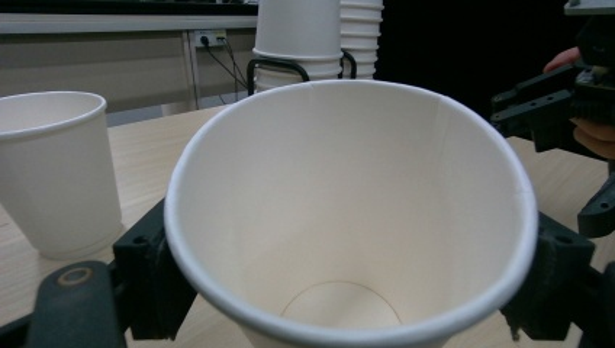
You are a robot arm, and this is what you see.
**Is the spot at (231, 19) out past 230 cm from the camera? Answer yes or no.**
No

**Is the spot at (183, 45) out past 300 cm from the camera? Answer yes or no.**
No

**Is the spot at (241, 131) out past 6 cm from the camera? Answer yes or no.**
Yes

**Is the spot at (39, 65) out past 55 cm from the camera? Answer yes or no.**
Yes

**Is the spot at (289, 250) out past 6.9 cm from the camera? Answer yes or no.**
Yes

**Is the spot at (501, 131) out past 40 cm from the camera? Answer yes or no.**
No

